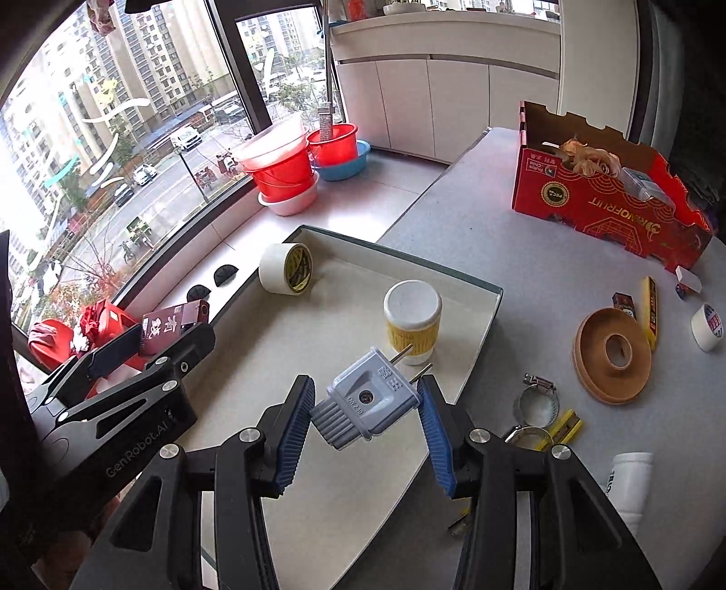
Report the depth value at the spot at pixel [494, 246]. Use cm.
Its depth is about 26.5 centimeters.

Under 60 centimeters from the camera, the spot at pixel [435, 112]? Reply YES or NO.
NO

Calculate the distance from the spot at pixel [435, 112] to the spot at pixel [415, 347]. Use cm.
Looks like 130.5 centimeters.

